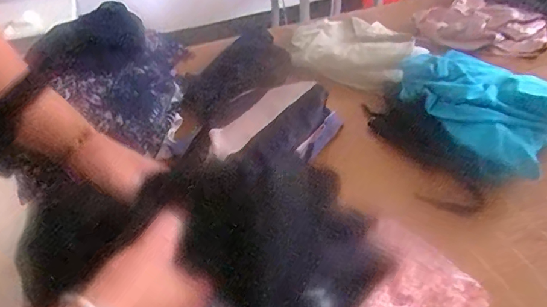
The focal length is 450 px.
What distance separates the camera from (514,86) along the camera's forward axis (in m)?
0.696

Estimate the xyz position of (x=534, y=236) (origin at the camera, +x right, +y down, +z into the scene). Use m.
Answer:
(0.344, 0.110, 0.580)

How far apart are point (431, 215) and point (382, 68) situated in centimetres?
31.6

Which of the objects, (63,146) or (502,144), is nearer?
(63,146)

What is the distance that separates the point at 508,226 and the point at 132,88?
1.939ft

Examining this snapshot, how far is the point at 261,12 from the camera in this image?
7.468 feet

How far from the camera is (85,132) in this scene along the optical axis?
401 mm

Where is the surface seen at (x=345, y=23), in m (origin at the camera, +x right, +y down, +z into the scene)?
(0.156, -0.283, 0.980)

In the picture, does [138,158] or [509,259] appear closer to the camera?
[138,158]

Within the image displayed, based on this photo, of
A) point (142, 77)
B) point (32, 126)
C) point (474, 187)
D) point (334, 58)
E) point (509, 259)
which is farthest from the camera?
point (334, 58)

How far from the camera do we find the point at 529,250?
57.1cm

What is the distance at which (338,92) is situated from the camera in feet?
2.863

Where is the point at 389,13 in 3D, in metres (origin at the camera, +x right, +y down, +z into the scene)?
(0.291, -0.351, 1.129)

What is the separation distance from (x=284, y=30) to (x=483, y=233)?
656 millimetres

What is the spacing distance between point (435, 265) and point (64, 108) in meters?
0.453

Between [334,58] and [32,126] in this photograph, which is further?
[334,58]

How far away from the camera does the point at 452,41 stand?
1.047 metres

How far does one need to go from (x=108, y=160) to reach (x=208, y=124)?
40.0 centimetres

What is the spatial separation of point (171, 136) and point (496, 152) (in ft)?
1.704

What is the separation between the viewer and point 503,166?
623 mm

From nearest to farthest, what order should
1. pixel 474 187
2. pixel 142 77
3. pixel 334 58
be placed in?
pixel 474 187
pixel 142 77
pixel 334 58

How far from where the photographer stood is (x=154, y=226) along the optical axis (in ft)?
1.048

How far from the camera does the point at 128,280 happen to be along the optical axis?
11.45 inches
